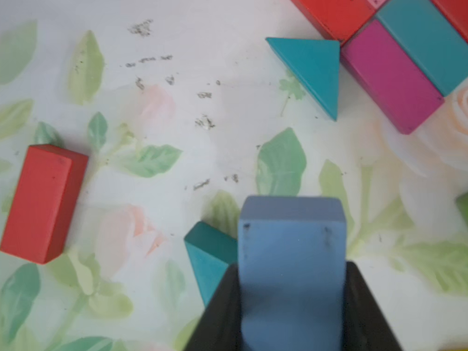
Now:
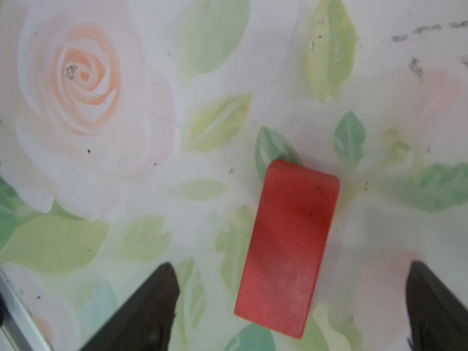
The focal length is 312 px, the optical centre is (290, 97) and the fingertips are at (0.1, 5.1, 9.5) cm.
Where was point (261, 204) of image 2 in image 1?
[22, 172]
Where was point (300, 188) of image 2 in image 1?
[48, 159]
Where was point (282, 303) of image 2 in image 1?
[32, 240]
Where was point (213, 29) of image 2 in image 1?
[10, 54]
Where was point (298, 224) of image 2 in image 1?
[46, 184]
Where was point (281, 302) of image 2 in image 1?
[32, 239]
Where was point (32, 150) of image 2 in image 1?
out of view
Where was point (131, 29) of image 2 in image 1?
out of view
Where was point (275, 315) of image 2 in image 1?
[27, 248]
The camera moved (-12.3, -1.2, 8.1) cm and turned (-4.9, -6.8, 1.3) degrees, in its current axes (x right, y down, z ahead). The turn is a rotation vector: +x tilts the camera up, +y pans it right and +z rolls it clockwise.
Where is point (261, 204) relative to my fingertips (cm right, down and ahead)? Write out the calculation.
In image 1: (22, 172)
Lens distortion: small
Without the rotation = (22, 172) rotated by (4.9, 6.8, -1.3) degrees = (86, 144)
Parallax in x = 86 - 261 = -175 px
Pixels from centre = 86 - 290 = -204 px
Depth = (focal length * move right - pixels from centre * move ahead) / parallax = (312 * (-12.3) - (-204) * 8.1) / (-175) = (-3837.6 - (-1652.4)) / (-175) = -2185.2 / (-175) = 12.5 cm
Right of the camera ≈ -1.1 cm
Down from the camera ≈ 4.0 cm
Offset = (right, down, depth) - fingertips = (-1.1, 4.0, 12.5) - (0.1, 5.1, 9.5) = (-1.2, -1.1, 3.0) cm
If I closed now, would that point be between the fingertips? no
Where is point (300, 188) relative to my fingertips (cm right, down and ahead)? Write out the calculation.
In image 1: (48, 159)
Lens distortion: small
Without the rotation = (48, 159) rotated by (4.9, 6.8, -1.3) degrees = (106, 133)
Parallax in x = 106 - 300 = -194 px
Pixels from centre = 106 - 290 = -184 px
Depth = (focal length * move right - pixels from centre * move ahead) / parallax = (312 * (-12.3) - (-184) * 8.1) / (-194) = (-3837.6 - (-1490.4)) / (-194) = -2347.2 / (-194) = 12.1 cm
Right of the camera ≈ 0.4 cm
Down from the camera ≈ 3.3 cm
Offset = (right, down, depth) - fingertips = (0.4, 3.3, 12.1) - (0.1, 5.1, 9.5) = (0.3, -1.8, 2.6) cm
If I closed now, would that point be between the fingertips? no
